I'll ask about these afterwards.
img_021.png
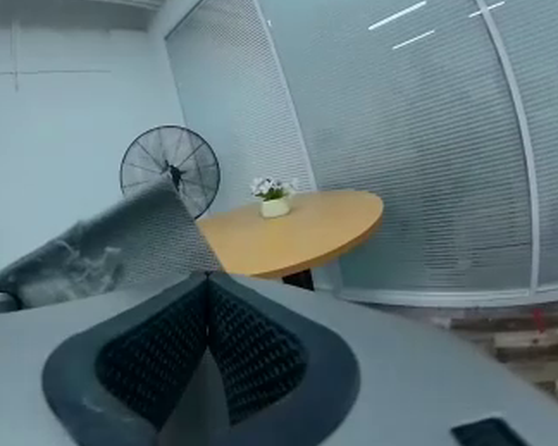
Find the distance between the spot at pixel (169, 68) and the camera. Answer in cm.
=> Approximately 195cm
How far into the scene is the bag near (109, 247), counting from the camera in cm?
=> Approximately 16cm
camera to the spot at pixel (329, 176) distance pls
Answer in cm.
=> Approximately 153cm
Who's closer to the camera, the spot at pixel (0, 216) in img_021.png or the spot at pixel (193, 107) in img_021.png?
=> The spot at pixel (0, 216) in img_021.png
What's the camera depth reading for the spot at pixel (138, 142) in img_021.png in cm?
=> Approximately 167cm
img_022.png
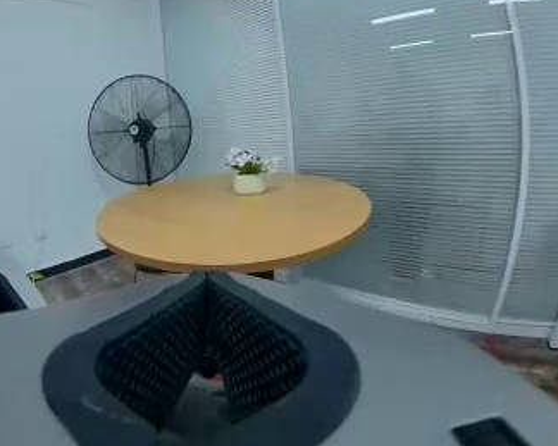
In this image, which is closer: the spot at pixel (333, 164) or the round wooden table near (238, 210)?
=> The round wooden table near (238, 210)
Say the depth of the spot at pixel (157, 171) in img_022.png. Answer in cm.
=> Approximately 173cm
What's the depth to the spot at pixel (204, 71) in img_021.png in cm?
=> Approximately 175cm
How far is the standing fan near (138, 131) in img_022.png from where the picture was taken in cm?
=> Approximately 150cm
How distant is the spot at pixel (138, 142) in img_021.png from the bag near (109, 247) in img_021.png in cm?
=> Approximately 186cm
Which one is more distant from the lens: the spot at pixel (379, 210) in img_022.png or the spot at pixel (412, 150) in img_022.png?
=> The spot at pixel (379, 210) in img_022.png
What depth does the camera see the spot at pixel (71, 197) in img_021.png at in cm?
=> Approximately 156cm
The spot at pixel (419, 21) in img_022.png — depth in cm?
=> Approximately 89cm
